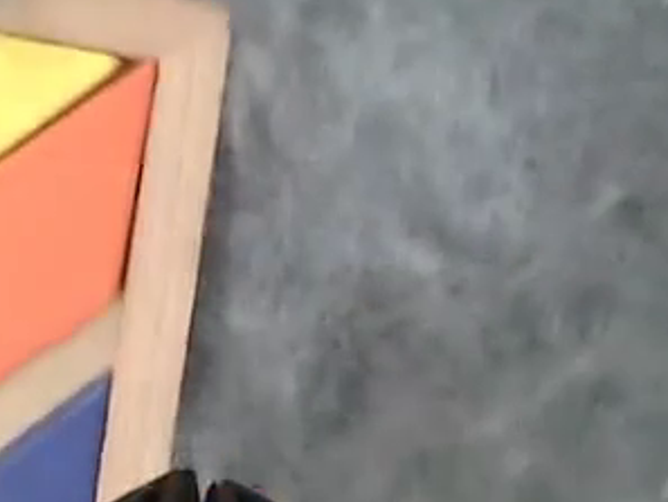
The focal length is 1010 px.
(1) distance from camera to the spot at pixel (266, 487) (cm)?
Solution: 16.7cm
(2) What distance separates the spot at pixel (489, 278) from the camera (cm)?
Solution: 17.4cm
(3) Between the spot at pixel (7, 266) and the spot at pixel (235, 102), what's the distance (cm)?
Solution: 4.4cm
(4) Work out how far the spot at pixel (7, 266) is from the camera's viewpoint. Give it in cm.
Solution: 15.1cm
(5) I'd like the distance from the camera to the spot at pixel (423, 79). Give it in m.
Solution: 0.169m
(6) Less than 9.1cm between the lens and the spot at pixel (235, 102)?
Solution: no
